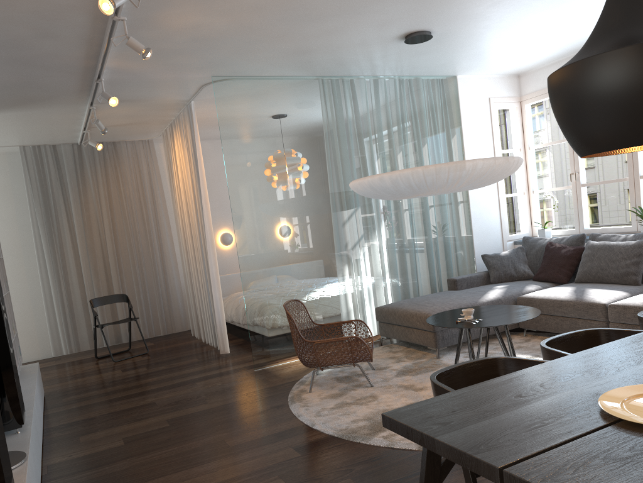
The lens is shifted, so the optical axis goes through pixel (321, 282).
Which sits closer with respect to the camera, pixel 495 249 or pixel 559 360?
pixel 559 360

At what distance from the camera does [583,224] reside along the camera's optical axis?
6.26m

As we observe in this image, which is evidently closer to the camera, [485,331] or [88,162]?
[485,331]

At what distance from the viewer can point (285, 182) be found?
5.45 m

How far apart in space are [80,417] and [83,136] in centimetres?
383

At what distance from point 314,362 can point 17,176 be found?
534cm

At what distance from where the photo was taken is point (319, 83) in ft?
18.3

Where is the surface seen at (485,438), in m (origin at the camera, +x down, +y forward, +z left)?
(0.43, 1.54, -0.45)

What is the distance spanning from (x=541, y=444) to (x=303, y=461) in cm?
193

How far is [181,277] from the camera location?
8308 mm

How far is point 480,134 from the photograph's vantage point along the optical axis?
21.4ft

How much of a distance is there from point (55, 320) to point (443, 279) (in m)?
5.02

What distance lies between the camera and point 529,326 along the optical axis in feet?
17.0

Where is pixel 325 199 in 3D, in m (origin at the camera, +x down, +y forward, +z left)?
(-0.86, 5.65, -0.04)

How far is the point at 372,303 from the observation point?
19.5ft

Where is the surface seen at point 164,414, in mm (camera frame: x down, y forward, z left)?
(1033, 4393, 1239)

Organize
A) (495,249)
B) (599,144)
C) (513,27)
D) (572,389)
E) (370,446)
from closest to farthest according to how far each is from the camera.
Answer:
(599,144), (572,389), (370,446), (513,27), (495,249)

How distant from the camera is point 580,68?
53.9 inches

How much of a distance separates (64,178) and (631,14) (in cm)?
725

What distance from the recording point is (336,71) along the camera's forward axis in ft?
18.0

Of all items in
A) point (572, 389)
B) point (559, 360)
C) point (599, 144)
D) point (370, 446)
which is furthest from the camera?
point (370, 446)

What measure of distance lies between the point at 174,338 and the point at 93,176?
244 centimetres

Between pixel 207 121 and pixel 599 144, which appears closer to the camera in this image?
pixel 599 144
